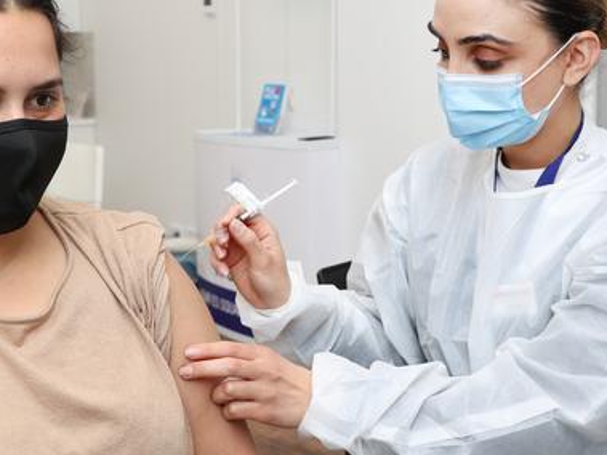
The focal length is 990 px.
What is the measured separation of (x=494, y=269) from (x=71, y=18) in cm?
459

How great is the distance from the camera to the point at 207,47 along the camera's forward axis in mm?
4494

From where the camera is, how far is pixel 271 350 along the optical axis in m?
1.42

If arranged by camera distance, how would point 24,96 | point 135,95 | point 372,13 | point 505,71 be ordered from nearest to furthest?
point 24,96
point 505,71
point 372,13
point 135,95

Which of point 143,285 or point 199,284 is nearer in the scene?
point 143,285

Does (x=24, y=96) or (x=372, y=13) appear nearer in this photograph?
(x=24, y=96)

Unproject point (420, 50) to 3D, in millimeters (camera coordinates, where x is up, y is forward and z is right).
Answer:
(569, 3236, 374)

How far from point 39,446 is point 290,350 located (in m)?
0.52

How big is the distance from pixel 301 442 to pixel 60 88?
197 centimetres

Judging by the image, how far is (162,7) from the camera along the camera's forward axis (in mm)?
4778

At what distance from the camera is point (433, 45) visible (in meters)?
3.20

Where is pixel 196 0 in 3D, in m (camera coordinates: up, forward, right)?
(1.03, 4.52, -0.49)

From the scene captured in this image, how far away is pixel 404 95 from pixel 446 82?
1.92 m

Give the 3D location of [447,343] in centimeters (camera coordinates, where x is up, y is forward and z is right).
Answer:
(-16, 143, 20)

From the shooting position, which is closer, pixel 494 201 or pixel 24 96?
pixel 24 96

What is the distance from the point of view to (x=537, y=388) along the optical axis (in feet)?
3.98

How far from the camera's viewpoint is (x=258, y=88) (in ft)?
13.8

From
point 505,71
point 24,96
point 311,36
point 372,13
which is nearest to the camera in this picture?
point 24,96

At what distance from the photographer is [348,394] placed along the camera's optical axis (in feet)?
4.20

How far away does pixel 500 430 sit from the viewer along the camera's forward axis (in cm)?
120

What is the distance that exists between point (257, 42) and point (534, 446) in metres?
3.14

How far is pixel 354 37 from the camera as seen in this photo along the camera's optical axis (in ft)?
11.4

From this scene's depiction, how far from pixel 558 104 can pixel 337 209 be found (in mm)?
2228
